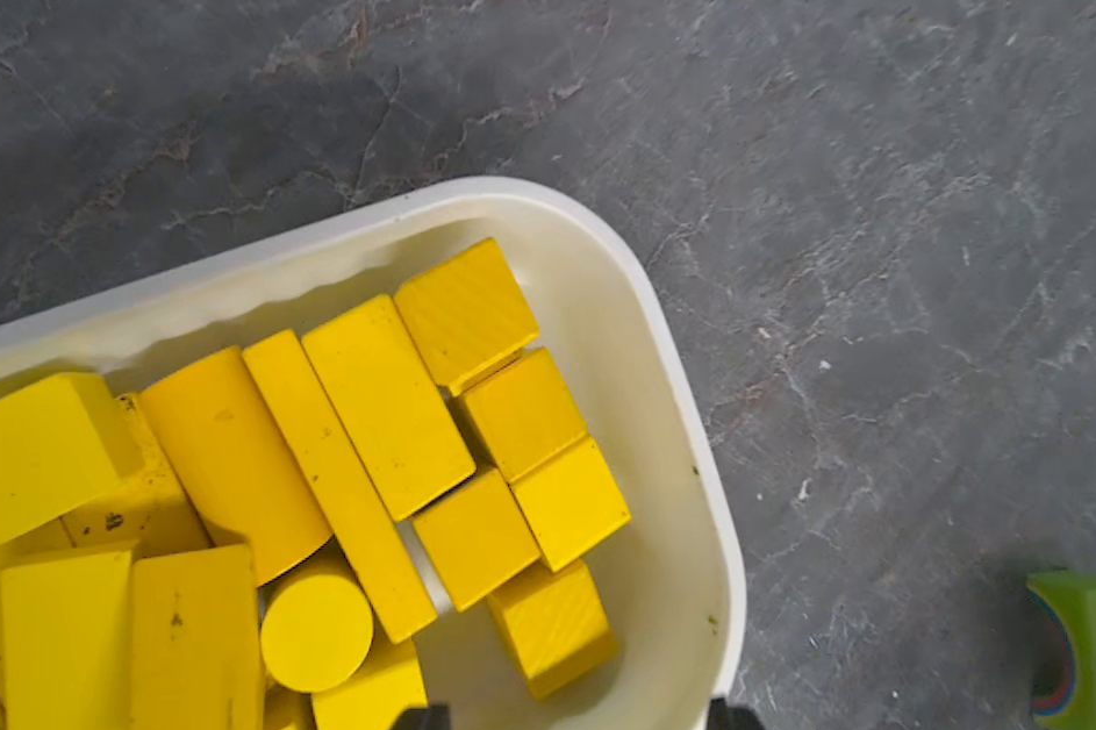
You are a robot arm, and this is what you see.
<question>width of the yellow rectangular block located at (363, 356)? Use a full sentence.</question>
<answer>From the image, the width of the yellow rectangular block located at (363, 356) is estimated at 2.8 centimetres.</answer>
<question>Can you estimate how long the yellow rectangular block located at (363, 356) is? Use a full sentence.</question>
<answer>A ruler laid along the yellow rectangular block located at (363, 356) would read about 5.7 centimetres.</answer>
